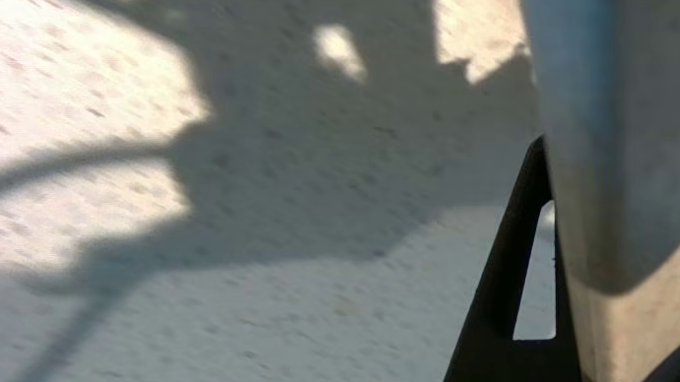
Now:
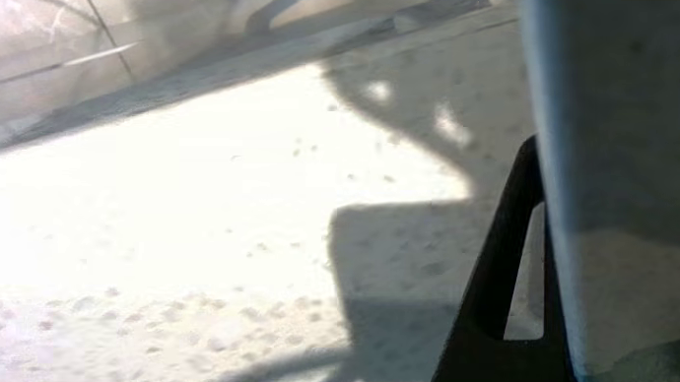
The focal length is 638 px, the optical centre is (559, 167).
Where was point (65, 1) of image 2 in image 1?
out of view
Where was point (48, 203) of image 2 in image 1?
out of view
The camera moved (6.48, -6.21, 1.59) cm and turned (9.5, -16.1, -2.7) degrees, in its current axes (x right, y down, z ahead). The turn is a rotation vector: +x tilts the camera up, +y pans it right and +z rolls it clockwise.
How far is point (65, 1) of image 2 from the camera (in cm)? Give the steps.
Match in image 1: out of view, so can't triangulate
Estimated depth ~ 72.7 cm
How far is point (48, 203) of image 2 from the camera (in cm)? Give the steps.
Match in image 1: out of view, so can't triangulate
Estimated depth ~ 13.3 cm
